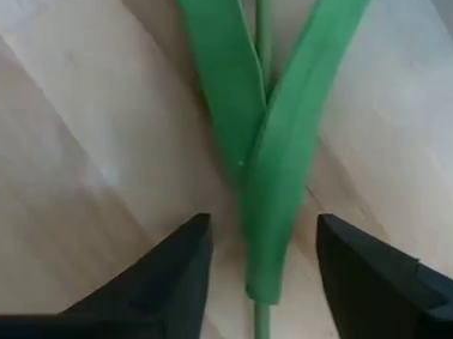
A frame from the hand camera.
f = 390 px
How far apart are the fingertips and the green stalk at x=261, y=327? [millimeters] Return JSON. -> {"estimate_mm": 28}
